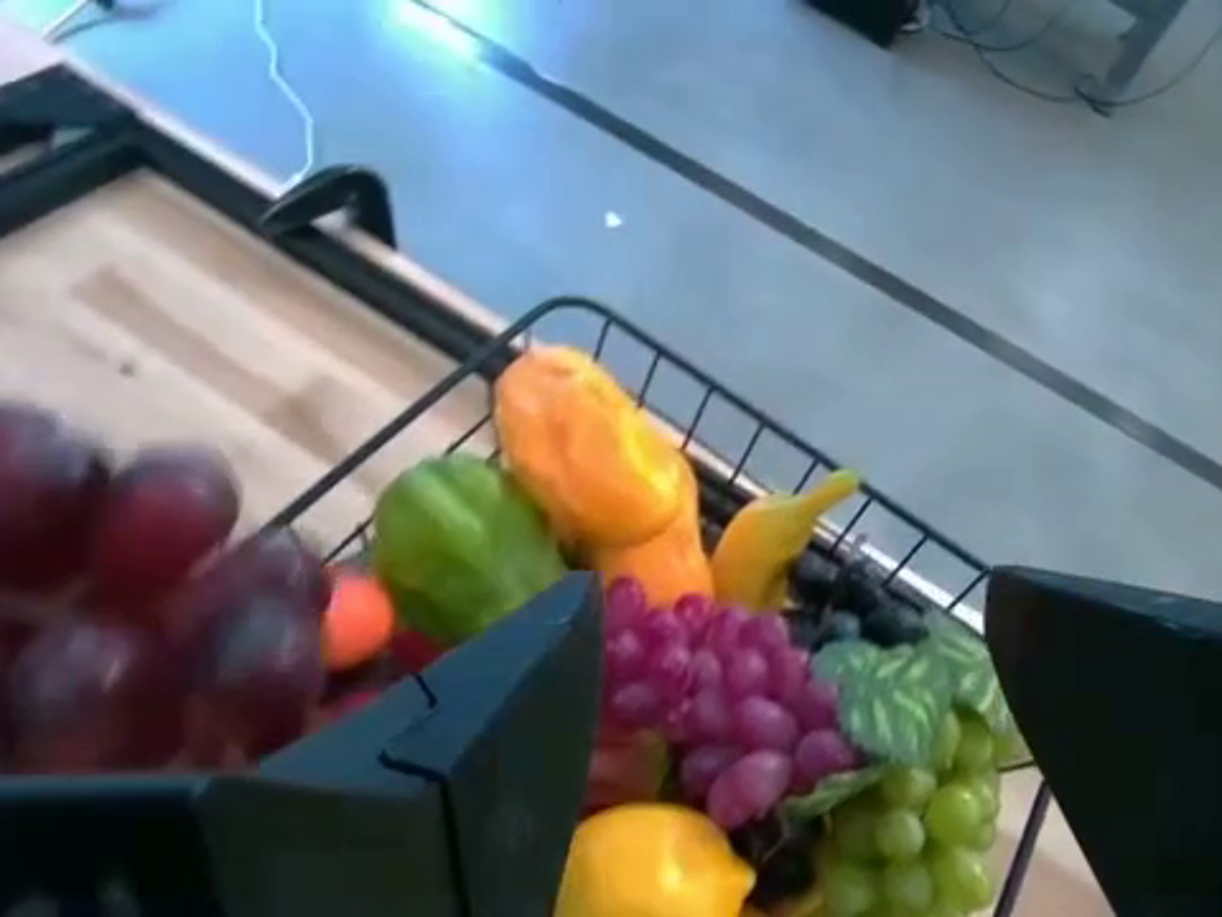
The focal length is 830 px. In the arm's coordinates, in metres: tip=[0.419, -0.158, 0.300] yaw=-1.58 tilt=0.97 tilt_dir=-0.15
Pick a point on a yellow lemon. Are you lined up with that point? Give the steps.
Yellow lemon: pixel (653, 867)
Where the gripper would land if lowered vertically: (638, 846)
Offset right in the image ≈ 0.005 m
Offset up in the image ≈ -0.006 m
Image right, in the arm's axes = (cos(yaw), sin(yaw)) = (cos(-1.58), sin(-1.58)) = (-0.009, -1.000)
Image up, in the arm's axes = (-sin(yaw), cos(yaw)) = (1.000, -0.009)
Move = offset right × image right + offset up × image up = 0.005 × (-0.009, -1.000) + (-0.006) × (1.000, -0.009) = (-0.006, -0.005) m
New position = tip + move = (0.419, -0.158) + (-0.006, -0.005) = (0.413, -0.163) m
Distance to move = √((-0.006)² + (-0.005)²) = 0.008 m
Lined up (within 0.02 m)? 0.008 < 0.02, so yes
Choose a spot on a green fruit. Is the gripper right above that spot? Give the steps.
Green fruit: pixel (953, 816)
Where the gripper would land if lowered vertically: (638, 846)
Offset right in the image ≈ 0.105 m
Offset up in the image ≈ 0.011 m
Image right, in the arm's axes = (cos(yaw), sin(yaw)) = (cos(-1.58), sin(-1.58)) = (-0.009, -1.000)
Image up, in the arm's axes = (-sin(yaw), cos(yaw)) = (1.000, -0.009)
Move = offset right × image right + offset up × image up = 0.105 × (-0.009, -1.000) + 0.011 × (1.000, -0.009) = (0.010, -0.105) m
New position = tip + move = (0.419, -0.158) + (0.010, -0.105) = (0.429, -0.263) m
Distance to move = √(0.010² + (-0.105)²) = 0.105 m
Lined up (within 0.02 m)? 0.105 ≥ 0.02, so no
